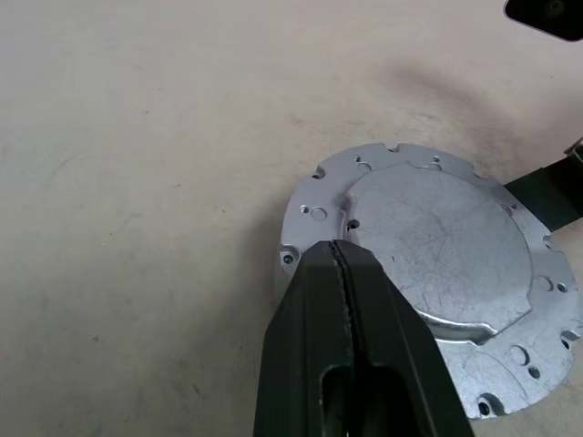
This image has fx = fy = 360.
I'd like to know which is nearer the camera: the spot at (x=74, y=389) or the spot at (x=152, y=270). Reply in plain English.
The spot at (x=74, y=389), I think.
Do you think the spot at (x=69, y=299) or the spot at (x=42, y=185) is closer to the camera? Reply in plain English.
The spot at (x=69, y=299) is nearer.
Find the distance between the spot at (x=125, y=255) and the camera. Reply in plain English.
Approximately 0.125m.
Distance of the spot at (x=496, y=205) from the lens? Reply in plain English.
Estimated at 0.120m.
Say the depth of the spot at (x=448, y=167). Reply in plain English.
Depth: 0.131m.
